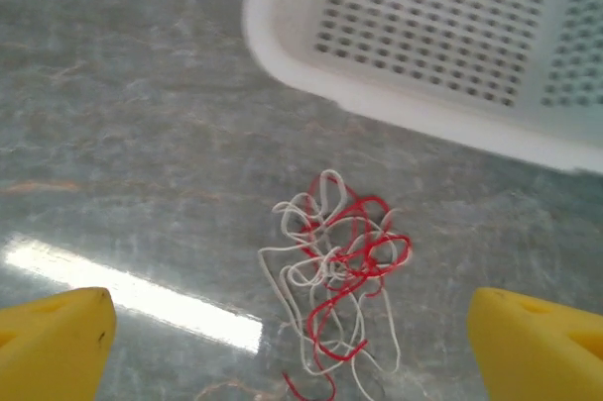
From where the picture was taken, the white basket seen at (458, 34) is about 30.8 centimetres away.
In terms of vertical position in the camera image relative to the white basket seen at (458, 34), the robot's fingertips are further down.
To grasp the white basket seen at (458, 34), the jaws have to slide right.
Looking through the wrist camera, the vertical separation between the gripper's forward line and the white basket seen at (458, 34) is 2.9 centimetres up.
